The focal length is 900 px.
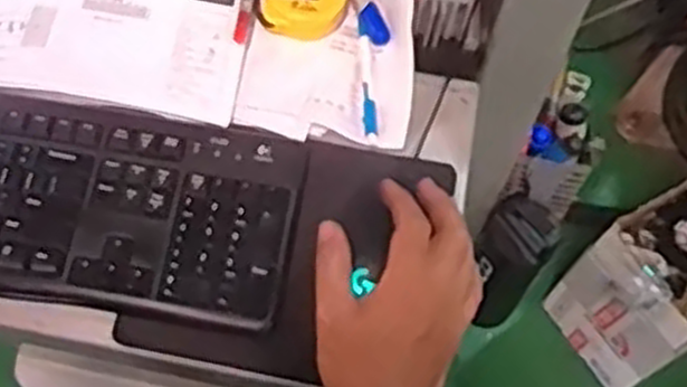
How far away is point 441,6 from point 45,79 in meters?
0.313

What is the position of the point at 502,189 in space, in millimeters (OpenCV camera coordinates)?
(156, -5, 909)

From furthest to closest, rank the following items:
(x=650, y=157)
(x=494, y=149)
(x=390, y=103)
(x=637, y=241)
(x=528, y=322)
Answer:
(x=650, y=157) > (x=528, y=322) > (x=637, y=241) > (x=494, y=149) > (x=390, y=103)

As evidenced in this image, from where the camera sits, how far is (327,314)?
0.571 m

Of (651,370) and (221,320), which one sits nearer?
(221,320)

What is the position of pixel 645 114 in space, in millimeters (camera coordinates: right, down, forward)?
(641, -171, 1974)

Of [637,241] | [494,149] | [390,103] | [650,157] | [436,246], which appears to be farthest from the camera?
[650,157]

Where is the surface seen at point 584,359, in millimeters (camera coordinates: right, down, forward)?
(445, 306, 1739)

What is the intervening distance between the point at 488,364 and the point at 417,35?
117.0cm

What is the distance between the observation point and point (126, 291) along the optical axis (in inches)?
24.42

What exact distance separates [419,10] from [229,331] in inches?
11.28

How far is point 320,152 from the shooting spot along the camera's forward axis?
0.675m

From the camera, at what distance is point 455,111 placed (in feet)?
2.322

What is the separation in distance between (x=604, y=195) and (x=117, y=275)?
1560 mm

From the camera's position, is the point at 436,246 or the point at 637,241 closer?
the point at 436,246

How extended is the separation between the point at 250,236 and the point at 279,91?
0.406 feet

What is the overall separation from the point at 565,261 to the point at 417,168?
1131 millimetres

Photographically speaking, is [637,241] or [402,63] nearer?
[402,63]

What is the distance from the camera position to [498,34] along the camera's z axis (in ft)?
2.351

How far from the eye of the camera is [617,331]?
158.4 cm

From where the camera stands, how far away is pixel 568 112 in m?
0.881

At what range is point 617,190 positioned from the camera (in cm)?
200.0

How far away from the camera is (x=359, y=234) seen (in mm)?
637
